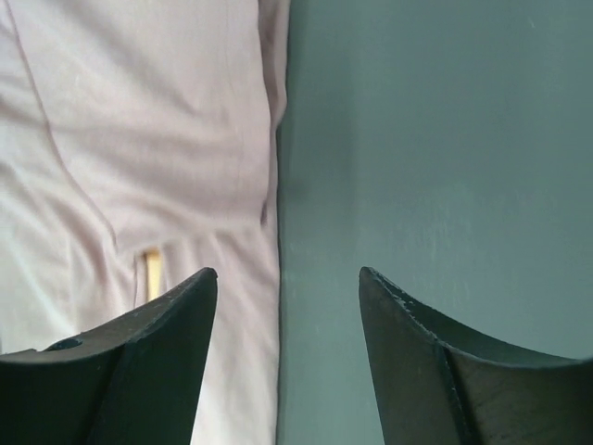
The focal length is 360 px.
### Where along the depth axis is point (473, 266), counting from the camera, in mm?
220 millimeters.

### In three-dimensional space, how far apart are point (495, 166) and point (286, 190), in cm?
12.2 centimeters.

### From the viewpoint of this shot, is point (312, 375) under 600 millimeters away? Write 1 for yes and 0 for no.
1

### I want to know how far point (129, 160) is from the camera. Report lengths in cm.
22.5 centimeters.

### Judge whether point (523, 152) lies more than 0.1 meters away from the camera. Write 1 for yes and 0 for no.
1

